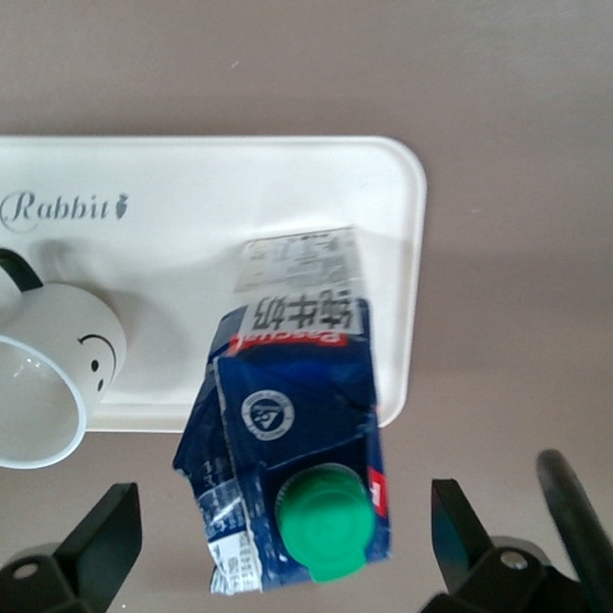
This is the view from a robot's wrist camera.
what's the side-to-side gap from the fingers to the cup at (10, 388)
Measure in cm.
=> left 18.4
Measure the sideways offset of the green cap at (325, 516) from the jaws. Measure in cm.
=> right 1.3
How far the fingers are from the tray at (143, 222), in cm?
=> 22.2
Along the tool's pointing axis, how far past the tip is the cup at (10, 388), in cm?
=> 15.0
